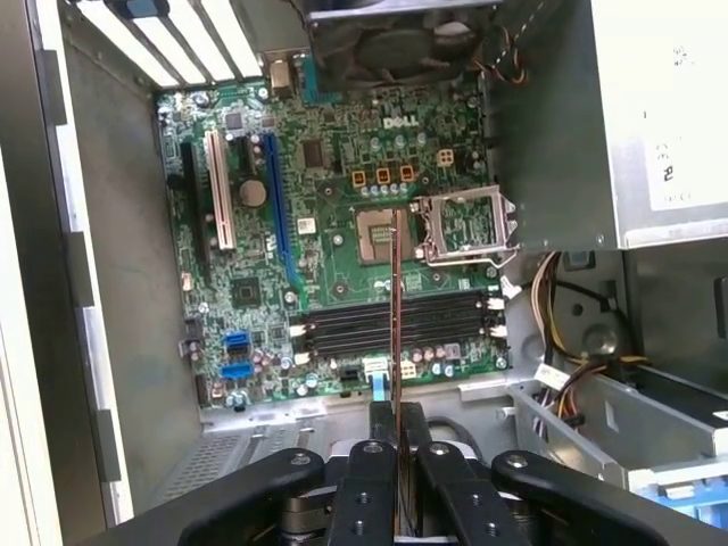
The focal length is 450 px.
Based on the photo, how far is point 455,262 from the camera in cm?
33.8

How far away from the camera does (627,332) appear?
1.197ft

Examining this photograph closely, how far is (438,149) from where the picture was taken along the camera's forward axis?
1.131 ft

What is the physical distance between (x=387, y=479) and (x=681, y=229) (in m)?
0.195

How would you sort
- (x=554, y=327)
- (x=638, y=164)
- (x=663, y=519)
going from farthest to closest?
(x=554, y=327) > (x=638, y=164) > (x=663, y=519)

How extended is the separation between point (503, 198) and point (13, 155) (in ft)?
0.928

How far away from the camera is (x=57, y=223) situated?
0.186 metres

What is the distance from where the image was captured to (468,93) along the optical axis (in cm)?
34.5

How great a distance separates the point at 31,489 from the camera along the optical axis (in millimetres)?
179

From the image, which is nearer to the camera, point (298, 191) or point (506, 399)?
point (298, 191)

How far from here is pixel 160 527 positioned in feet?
0.273

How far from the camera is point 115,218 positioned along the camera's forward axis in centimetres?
26.5

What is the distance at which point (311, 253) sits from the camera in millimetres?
345

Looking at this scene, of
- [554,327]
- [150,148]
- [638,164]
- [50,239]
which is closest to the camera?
[50,239]

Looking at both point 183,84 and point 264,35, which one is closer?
point 264,35

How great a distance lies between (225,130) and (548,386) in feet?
1.017

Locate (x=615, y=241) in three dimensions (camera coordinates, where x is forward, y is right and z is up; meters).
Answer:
(0.212, 0.119, 0.017)

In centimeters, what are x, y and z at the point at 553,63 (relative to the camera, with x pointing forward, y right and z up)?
(24.5, 10.4, 11.8)

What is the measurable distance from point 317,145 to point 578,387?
0.269m

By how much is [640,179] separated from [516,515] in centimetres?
17.5

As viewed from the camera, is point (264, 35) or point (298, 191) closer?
point (264, 35)

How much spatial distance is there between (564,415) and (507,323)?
8.1 cm

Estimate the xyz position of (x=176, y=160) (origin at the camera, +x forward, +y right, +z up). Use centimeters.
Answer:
(33.6, -14.1, 8.8)
